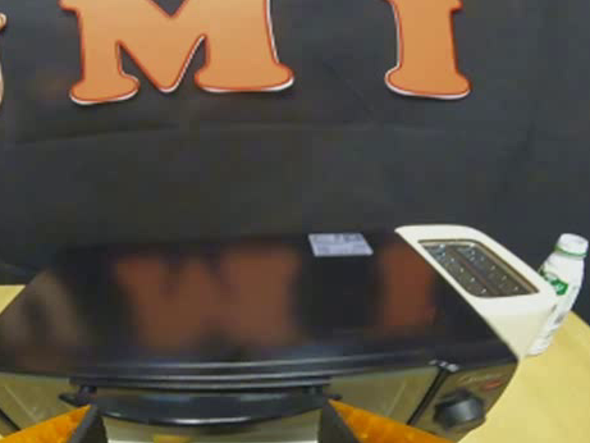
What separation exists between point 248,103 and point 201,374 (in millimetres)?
616

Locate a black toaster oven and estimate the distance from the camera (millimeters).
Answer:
(224, 310), 283 millimeters

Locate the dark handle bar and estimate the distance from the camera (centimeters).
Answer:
(201, 403), 20.4 centimeters

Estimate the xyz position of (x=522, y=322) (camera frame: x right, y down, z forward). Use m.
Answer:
(0.241, 0.106, 0.376)

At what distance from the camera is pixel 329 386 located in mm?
222

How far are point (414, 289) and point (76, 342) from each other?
250 mm

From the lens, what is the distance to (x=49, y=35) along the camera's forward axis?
632mm

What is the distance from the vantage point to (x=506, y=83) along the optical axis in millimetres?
733

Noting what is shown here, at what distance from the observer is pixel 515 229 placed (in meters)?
0.858

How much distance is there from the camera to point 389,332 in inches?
10.21

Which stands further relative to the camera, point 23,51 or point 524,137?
point 524,137

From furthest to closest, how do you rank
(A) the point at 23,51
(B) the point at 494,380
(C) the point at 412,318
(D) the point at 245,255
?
(A) the point at 23,51 → (D) the point at 245,255 → (C) the point at 412,318 → (B) the point at 494,380

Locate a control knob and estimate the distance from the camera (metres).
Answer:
(461, 411), 0.231 metres

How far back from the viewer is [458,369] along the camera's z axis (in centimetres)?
22.4

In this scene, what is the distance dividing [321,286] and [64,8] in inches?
29.69

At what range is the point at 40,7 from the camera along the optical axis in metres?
0.605

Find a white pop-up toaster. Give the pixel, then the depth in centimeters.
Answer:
[483,287], 41.7 centimeters

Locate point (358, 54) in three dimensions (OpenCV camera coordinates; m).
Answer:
(0.129, -0.348, 0.703)

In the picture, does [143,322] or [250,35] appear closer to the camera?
[143,322]

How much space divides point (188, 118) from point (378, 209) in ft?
1.343

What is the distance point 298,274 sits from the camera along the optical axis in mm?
338

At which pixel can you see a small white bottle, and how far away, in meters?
[562,287], 0.433 meters
